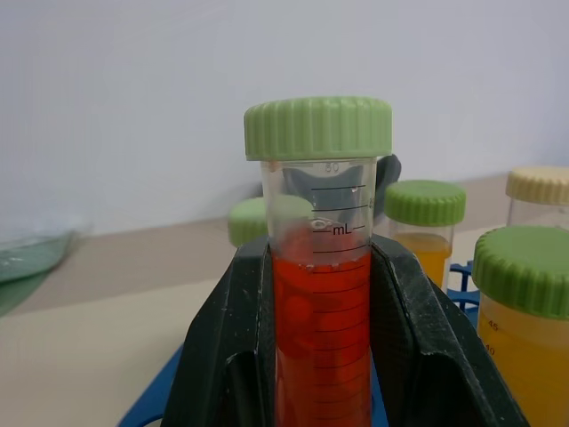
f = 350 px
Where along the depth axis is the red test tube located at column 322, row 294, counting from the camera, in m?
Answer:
0.078
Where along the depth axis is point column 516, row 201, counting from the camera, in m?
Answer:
0.171
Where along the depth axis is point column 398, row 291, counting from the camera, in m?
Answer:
0.067
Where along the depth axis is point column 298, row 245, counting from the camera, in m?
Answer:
0.078
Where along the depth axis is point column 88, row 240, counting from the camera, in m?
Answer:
0.463
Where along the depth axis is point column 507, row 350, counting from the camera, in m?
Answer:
0.102
